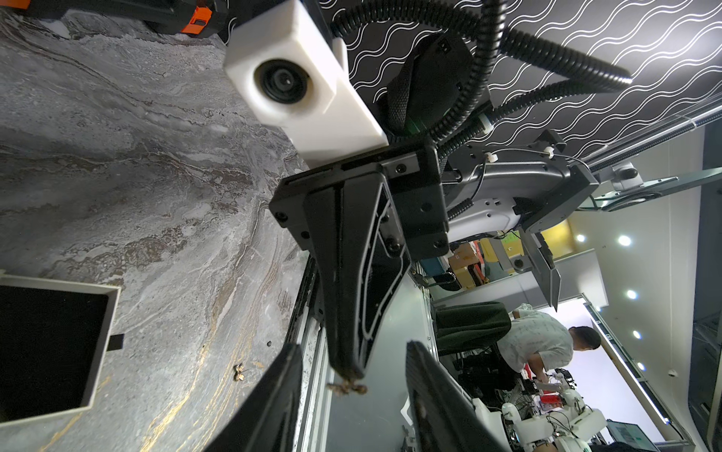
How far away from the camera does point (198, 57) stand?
1.422 ft

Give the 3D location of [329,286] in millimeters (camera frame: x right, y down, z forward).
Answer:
(-12, 30, 113)

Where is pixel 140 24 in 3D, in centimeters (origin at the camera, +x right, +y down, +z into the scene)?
(-30.4, -24.9, 35.5)

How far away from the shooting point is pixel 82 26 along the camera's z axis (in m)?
0.284

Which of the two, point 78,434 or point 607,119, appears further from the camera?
point 607,119

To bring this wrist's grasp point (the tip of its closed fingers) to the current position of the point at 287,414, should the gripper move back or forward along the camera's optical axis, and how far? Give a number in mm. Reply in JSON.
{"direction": "back", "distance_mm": 17}

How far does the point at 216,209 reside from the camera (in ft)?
1.113

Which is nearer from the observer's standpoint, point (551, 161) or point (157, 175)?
point (157, 175)

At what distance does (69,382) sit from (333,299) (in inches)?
7.95

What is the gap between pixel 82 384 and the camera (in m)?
0.171

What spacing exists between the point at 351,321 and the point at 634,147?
0.834 m

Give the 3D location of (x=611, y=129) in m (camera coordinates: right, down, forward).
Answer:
(0.594, -0.183, 0.585)

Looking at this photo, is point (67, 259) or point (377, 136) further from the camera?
point (67, 259)

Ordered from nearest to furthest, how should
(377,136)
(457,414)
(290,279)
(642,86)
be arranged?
(457,414) → (377,136) → (290,279) → (642,86)

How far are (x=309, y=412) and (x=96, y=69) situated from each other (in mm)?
457

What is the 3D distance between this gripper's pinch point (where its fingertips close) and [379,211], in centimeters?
6.5

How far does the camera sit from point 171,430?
212 mm

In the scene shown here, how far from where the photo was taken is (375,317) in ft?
0.404

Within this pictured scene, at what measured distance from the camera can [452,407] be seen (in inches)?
2.49

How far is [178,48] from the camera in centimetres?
40.1

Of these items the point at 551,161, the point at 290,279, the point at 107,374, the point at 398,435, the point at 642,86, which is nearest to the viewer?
the point at 107,374

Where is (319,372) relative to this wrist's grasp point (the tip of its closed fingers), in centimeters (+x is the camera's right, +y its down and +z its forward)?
(-5.4, 16.8, 27.6)

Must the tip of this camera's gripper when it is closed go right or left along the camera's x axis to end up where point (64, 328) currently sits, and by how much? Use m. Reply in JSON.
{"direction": "left", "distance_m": 0.204}

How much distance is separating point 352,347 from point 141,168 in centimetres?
31.0

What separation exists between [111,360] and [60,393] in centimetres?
3.8

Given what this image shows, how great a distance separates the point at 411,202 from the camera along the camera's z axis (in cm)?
15.5

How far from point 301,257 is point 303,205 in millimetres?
323
